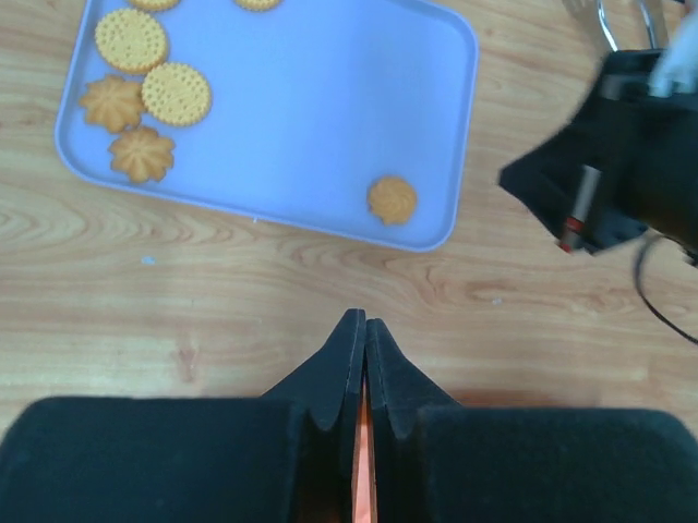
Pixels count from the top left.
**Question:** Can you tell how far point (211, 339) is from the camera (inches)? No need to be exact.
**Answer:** Roughly 14 in from the viewpoint.

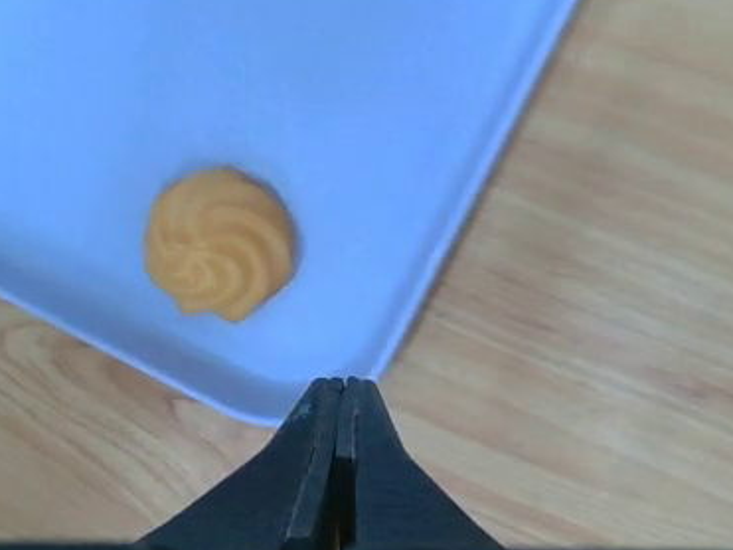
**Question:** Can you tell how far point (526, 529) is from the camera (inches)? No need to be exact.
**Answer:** Roughly 10 in from the viewpoint.

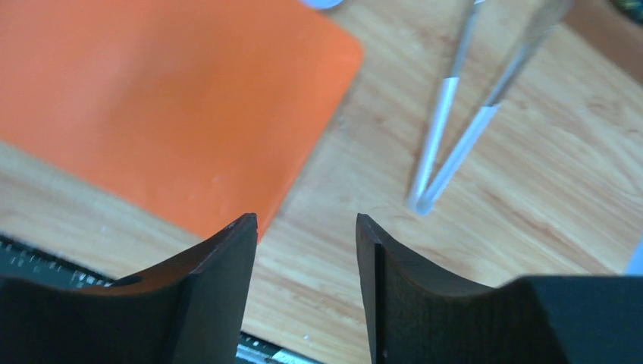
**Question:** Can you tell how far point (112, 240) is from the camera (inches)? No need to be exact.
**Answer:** Roughly 12 in from the viewpoint.

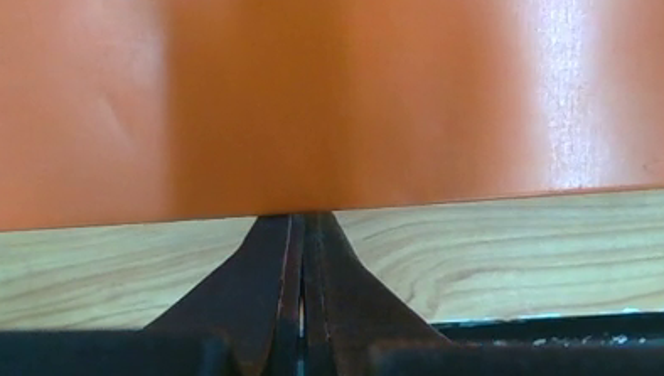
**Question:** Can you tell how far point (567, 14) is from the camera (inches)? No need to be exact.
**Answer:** Roughly 5 in from the viewpoint.

